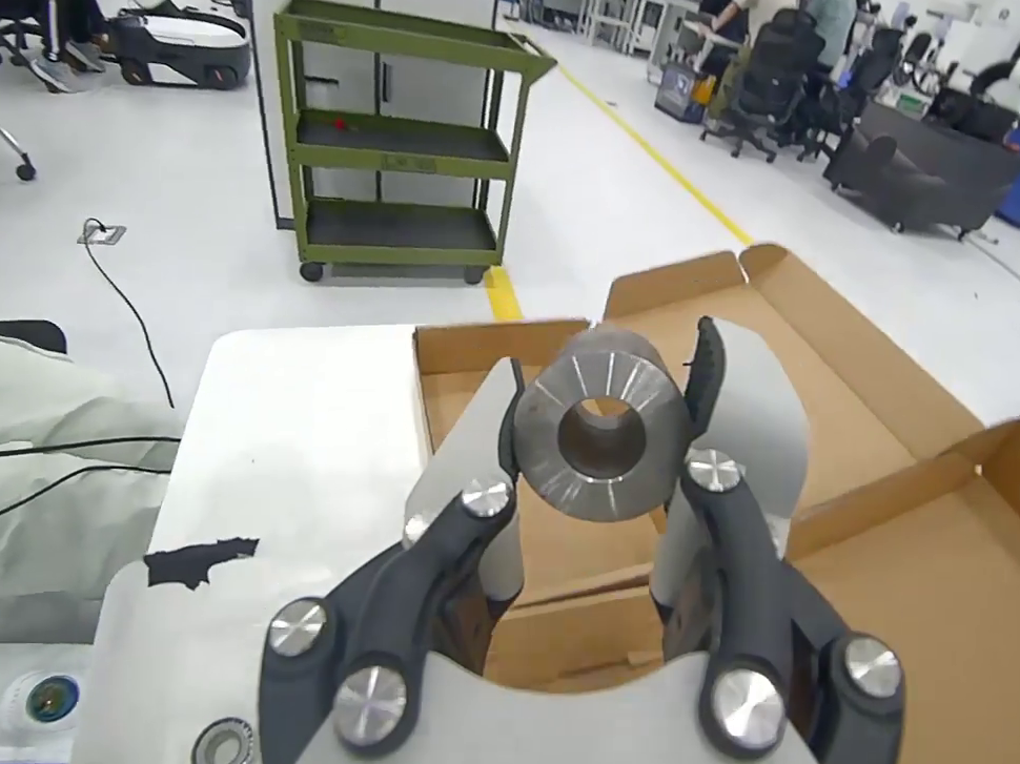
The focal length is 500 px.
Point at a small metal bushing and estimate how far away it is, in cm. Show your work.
Location: (600, 469)
Edge pixels: (544, 499), (667, 370)
Size in the image = sqrt((667 - 544)^2 + (499 - 370)^2) = 178 px
Real size ≈ 3.9 cm
Depth = focal length * real size / size in the image = 500 * 3.9 / 178 = 11.0 cm
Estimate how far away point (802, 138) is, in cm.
391.2
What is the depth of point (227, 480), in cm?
44.5
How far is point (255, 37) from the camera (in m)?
1.400
